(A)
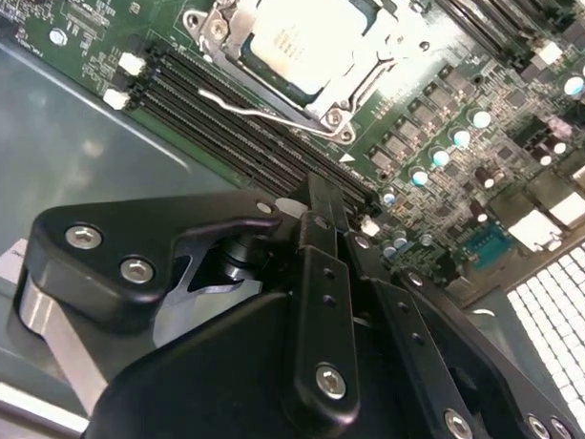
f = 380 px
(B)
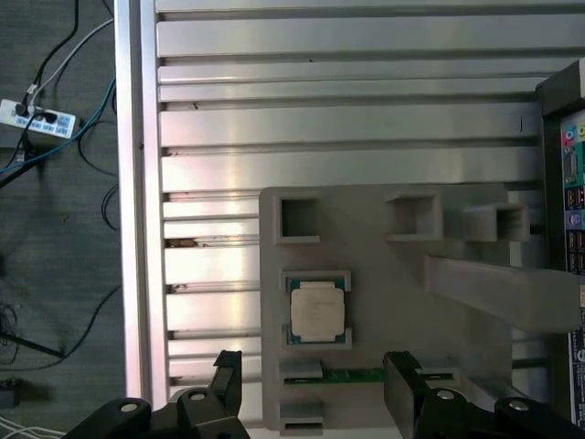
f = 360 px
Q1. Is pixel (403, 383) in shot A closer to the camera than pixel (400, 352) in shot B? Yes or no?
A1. yes

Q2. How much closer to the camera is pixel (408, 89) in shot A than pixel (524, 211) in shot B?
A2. 8.5 cm

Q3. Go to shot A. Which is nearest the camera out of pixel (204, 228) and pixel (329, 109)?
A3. pixel (204, 228)

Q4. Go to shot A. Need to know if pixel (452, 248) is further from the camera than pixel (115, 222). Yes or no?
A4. yes

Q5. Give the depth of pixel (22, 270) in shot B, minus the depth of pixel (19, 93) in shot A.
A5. 92.5 cm

